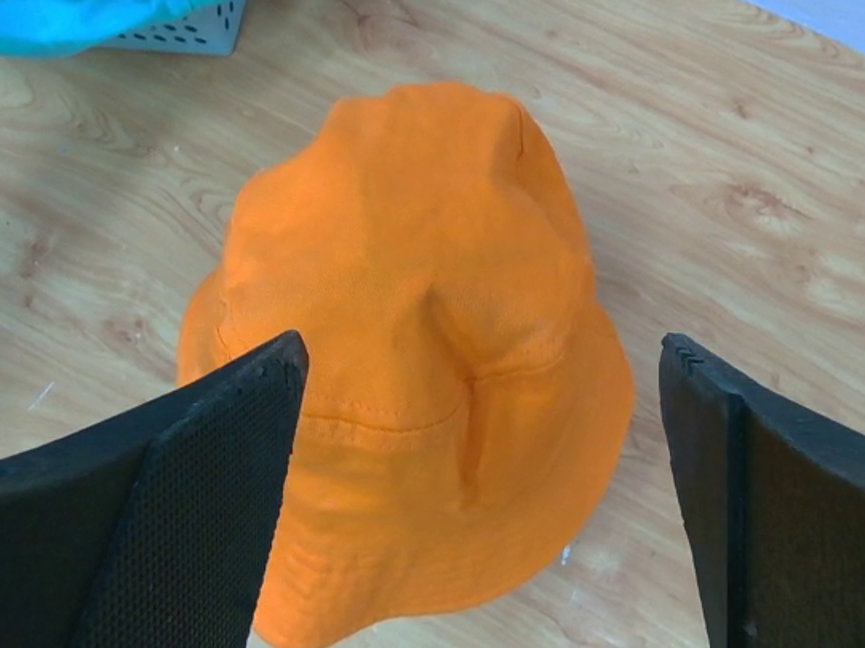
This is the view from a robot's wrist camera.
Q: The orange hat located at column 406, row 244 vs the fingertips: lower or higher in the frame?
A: higher
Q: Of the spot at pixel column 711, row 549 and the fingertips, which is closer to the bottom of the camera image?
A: the spot at pixel column 711, row 549
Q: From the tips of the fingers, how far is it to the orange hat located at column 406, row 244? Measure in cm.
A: 7.0
